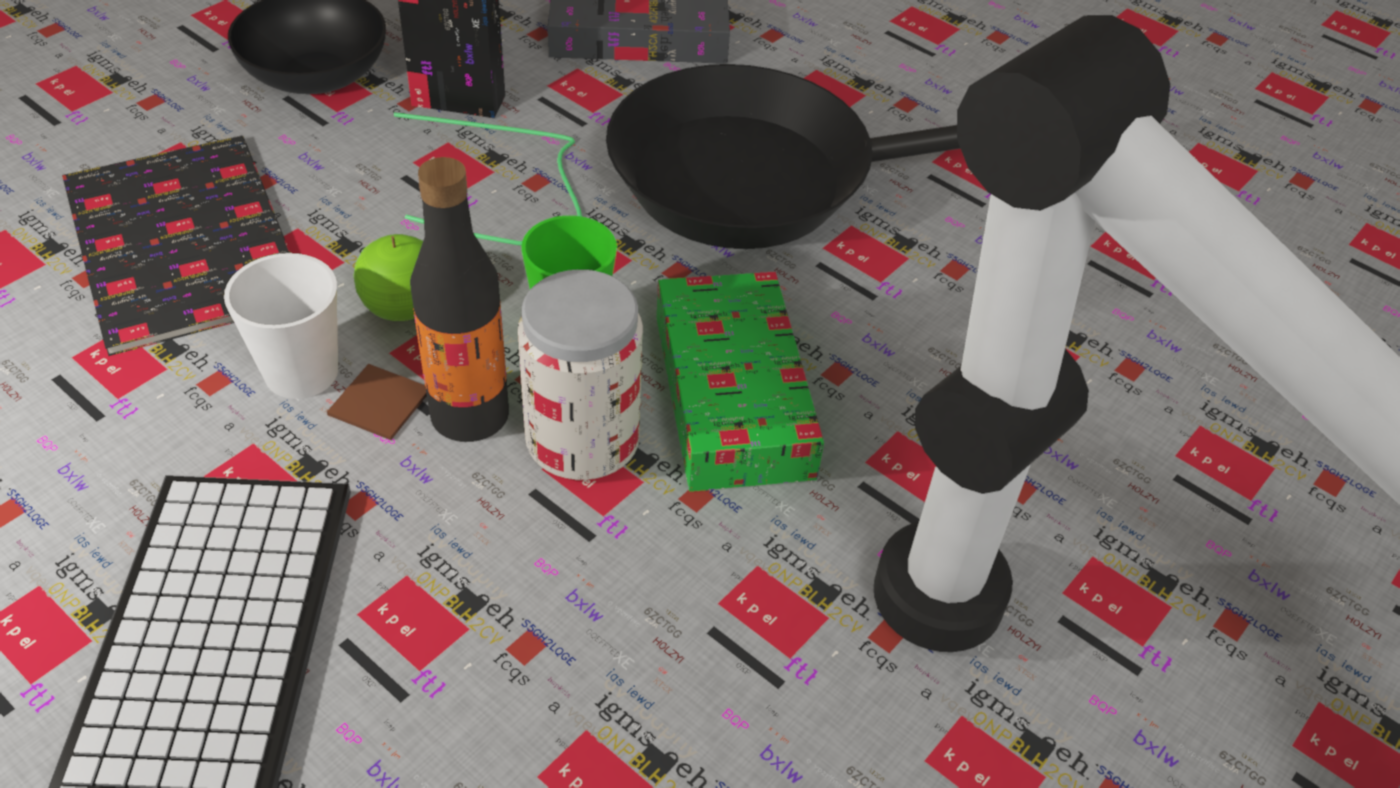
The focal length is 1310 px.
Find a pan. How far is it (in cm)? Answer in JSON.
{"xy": [747, 153], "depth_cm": 122.9}
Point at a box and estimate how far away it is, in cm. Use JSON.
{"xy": [737, 382], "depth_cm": 97.5}
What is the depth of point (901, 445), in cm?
100.1
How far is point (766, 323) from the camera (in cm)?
101.9
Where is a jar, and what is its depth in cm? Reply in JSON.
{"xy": [581, 373], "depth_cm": 87.1}
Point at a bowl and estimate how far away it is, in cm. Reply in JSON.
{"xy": [307, 42], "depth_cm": 130.7}
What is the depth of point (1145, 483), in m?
0.989
